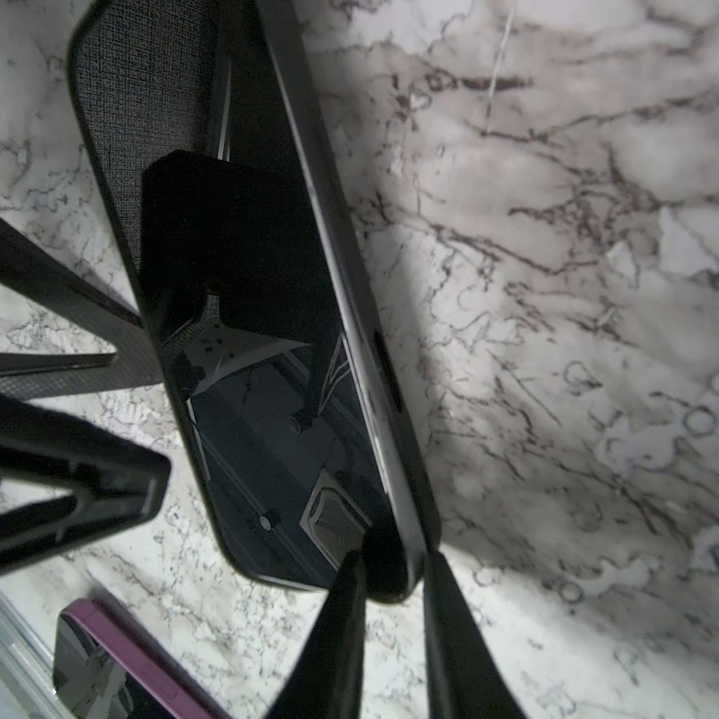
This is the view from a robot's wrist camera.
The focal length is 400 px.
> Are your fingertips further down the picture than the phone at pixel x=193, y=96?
Yes
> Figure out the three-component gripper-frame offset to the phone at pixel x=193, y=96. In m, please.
Left 0.045 m, up 0.094 m and forward 0.046 m
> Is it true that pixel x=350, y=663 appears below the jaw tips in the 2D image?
Yes
